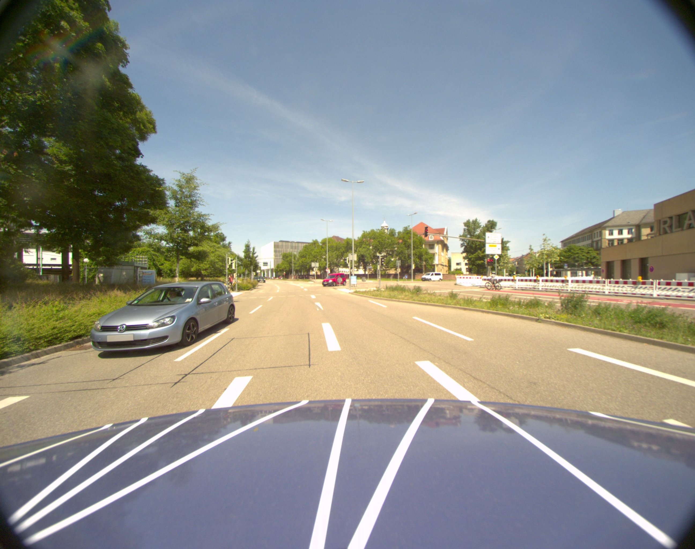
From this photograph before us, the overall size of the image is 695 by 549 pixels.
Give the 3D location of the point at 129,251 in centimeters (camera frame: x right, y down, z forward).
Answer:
(-1590, -183, 1767)

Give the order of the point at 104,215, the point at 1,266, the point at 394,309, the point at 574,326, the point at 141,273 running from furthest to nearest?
1. the point at 141,273
2. the point at 1,266
3. the point at 104,215
4. the point at 394,309
5. the point at 574,326

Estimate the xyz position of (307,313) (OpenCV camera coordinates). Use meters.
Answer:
(-1.82, 1.60, 10.66)

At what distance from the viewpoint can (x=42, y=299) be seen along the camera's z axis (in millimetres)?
12226

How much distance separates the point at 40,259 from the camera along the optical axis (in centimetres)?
5329

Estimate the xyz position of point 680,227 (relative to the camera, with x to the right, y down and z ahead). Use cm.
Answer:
(2649, -398, 1951)

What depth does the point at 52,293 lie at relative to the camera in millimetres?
14085

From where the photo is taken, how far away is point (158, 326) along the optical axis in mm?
5112

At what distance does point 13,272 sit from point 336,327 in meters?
29.2

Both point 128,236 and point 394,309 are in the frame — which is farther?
point 128,236

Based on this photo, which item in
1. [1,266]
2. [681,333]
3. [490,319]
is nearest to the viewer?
[681,333]

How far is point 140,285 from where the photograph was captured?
69.3ft

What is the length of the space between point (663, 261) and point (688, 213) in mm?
4361

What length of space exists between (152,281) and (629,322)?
33681 millimetres

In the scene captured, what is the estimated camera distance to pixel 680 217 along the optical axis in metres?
19.5

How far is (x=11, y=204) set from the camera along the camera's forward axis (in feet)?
35.5

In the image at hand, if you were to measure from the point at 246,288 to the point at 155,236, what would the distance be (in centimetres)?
1595

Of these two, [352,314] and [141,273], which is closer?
[352,314]

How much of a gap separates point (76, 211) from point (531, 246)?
44176mm

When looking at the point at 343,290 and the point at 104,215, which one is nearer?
the point at 104,215

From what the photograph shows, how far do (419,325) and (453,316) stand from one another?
6.60ft

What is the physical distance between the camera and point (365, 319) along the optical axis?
29.5 feet

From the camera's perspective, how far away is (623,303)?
12.2 m
